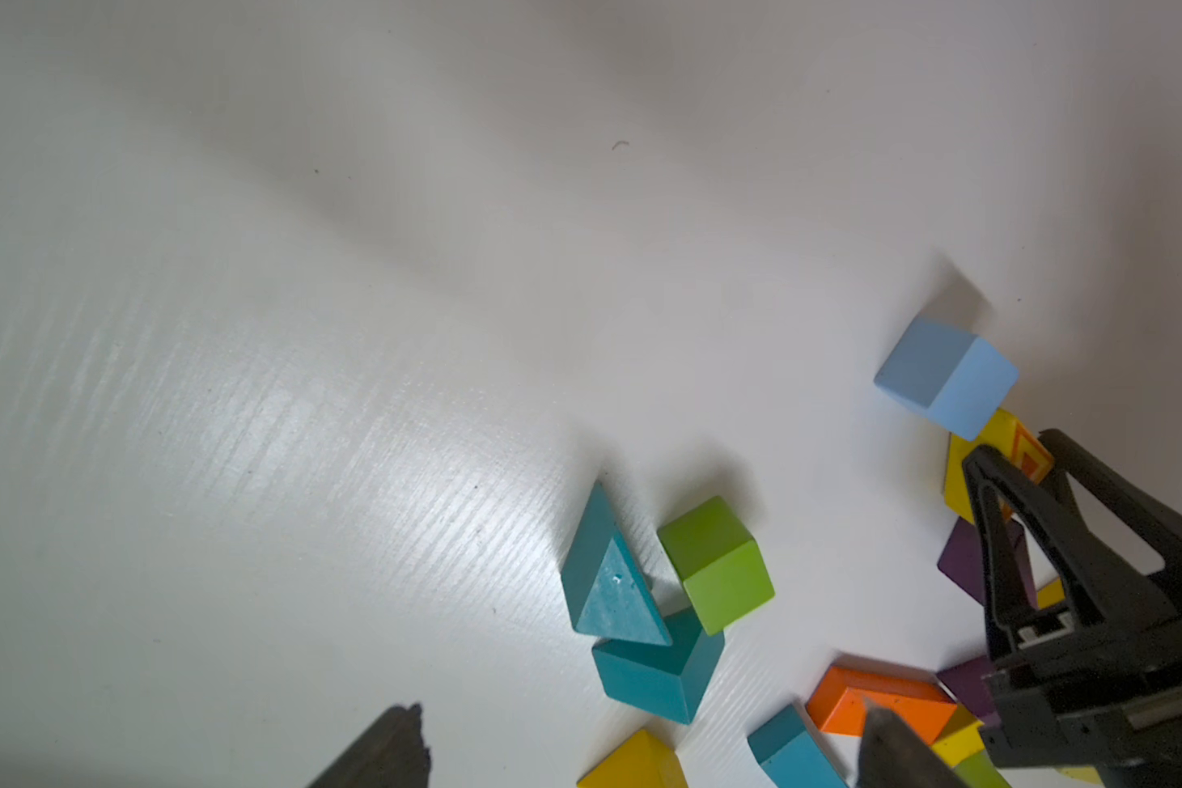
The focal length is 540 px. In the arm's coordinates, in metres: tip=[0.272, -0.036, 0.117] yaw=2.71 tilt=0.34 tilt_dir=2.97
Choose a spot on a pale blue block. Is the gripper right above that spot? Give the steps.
Pale blue block: pixel (947, 375)
Going straight down, the gripper lands at: (542, 469)
Gap right in the image ≈ 0.138 m
Gap up in the image ≈ 0.027 m
Image right, in the arm's axes = (cos(yaw), sin(yaw)) = (cos(2.71), sin(2.71)) = (-0.908, 0.418)
Image up, in the arm's axes = (-sin(yaw), cos(yaw)) = (-0.418, -0.908)
Move = gap right × image right + gap up × image up = 0.138 × (-0.908, 0.418) + 0.027 × (-0.418, -0.908) = (-0.137, 0.033) m
New position = tip + move = (0.272, -0.036) + (-0.137, 0.033) = (0.135, -0.003) m
Distance to move = √((-0.137)² + 0.033²) = 0.141 m
Lined up (within 0.02 m)? 0.141 ≥ 0.02, so no
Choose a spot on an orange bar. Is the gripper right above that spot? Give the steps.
Orange bar: pixel (845, 688)
Going straight down, the gripper lands at: (542, 469)
Gap right in the image ≈ 0.137 m
Gap up in the image ≈ -0.128 m
Image right, in the arm's axes = (cos(yaw), sin(yaw)) = (cos(2.71), sin(2.71)) = (-0.908, 0.418)
Image up, in the arm's axes = (-sin(yaw), cos(yaw)) = (-0.418, -0.908)
Move = gap right × image right + gap up × image up = 0.137 × (-0.908, 0.418) + (-0.128) × (-0.418, -0.908) = (-0.071, 0.173) m
New position = tip + move = (0.272, -0.036) + (-0.071, 0.173) = (0.201, 0.137) m
Distance to move = √((-0.071)² + 0.173²) = 0.187 m
Lined up (within 0.02 m)? 0.187 ≥ 0.02, so no
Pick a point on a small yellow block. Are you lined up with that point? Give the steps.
Small yellow block: pixel (635, 783)
Going straight down, the gripper lands at: (542, 469)
Gap right in the image ≈ 0.028 m
Gap up in the image ≈ -0.142 m
Image right, in the arm's axes = (cos(yaw), sin(yaw)) = (cos(2.71), sin(2.71)) = (-0.908, 0.418)
Image up, in the arm's axes = (-sin(yaw), cos(yaw)) = (-0.418, -0.908)
Move = gap right × image right + gap up × image up = 0.028 × (-0.908, 0.418) + (-0.142) × (-0.418, -0.908) = (0.034, 0.141) m
New position = tip + move = (0.272, -0.036) + (0.034, 0.141) = (0.306, 0.105) m
Distance to move = √(0.034² + 0.141²) = 0.145 m
Lined up (within 0.02 m)? 0.145 ≥ 0.02, so no
